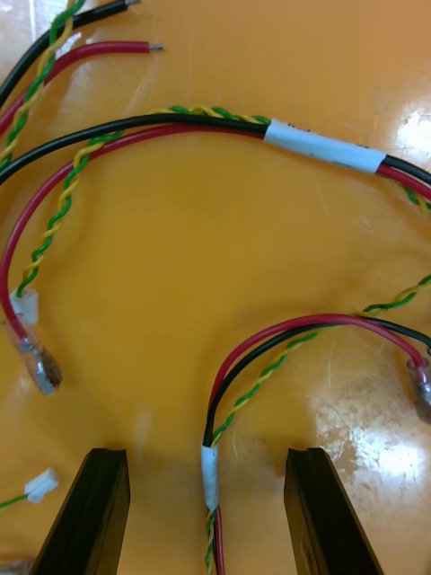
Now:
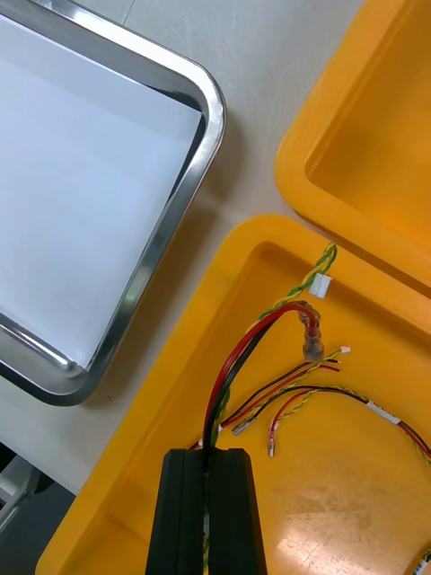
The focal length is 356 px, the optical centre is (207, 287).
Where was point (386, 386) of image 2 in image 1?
[317, 55]
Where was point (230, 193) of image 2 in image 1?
out of view
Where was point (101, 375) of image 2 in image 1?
out of view
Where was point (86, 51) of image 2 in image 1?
out of view
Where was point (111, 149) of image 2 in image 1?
out of view
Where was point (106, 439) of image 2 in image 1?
out of view
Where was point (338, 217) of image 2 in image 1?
out of view
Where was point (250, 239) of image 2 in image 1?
out of view
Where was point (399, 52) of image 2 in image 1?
out of view
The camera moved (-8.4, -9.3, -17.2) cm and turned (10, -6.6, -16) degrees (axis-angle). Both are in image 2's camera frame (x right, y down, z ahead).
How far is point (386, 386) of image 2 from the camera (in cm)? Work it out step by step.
In image 1: (317, 55)
Lens distortion: small
Without the rotation = (317, 55) rotated by (-10, 6.6, 16) degrees = (402, 167)
Parallax in y = 167 − 386 = -219 px
Pixels from centre = 167 − 287 = -120 px
Depth = (focal length × move down − pixels from centre × move ahead) / parallax = (356 × (-9.3) − (-120) × (-17.2)) / (-219) = (-3310.8 − 2064) / (-219) = -5374.8 / (-219) = 24.5 cm
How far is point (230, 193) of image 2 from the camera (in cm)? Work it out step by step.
In image 1: out of view, so can't triangulate
Depth by eye ≈ 25.0 cm
